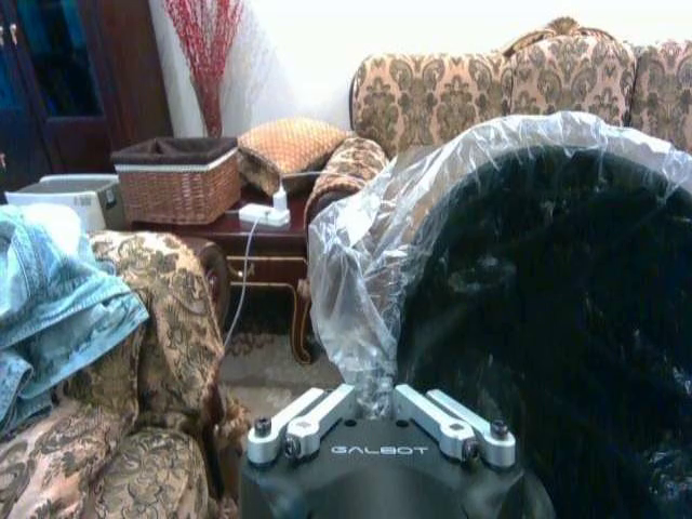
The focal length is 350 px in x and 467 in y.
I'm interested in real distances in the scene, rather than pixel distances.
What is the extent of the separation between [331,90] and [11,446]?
69.44 inches

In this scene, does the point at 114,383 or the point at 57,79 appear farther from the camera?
the point at 57,79

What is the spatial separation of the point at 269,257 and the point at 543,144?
1.31 meters

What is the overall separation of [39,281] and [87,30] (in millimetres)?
1469

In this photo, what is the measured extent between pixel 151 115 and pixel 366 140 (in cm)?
127.4

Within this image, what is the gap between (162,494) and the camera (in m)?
0.66

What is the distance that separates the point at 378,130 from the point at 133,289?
1.25 metres

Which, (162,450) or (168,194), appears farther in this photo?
(168,194)

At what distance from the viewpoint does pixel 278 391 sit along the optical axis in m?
1.51

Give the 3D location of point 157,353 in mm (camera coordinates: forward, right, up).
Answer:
(773, -427, -148)

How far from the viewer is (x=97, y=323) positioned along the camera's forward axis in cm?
71.3

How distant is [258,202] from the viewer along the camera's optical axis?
161.7 cm

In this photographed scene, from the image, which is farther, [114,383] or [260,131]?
[260,131]

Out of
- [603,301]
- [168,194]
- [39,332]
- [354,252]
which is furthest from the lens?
[168,194]

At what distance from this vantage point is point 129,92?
185.5 cm

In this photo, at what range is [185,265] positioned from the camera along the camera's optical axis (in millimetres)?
840

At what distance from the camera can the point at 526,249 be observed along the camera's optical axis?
0.891ft

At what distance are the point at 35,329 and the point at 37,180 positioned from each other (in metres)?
1.70

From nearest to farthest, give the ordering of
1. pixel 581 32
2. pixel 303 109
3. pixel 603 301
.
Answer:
pixel 603 301
pixel 581 32
pixel 303 109

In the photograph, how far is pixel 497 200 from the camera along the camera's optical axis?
0.814 feet

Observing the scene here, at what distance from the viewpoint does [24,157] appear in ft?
6.14

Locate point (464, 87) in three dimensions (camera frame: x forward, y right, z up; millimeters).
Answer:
(1653, 534, 623)

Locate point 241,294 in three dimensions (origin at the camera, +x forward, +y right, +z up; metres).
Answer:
(1.509, -0.468, -0.100)
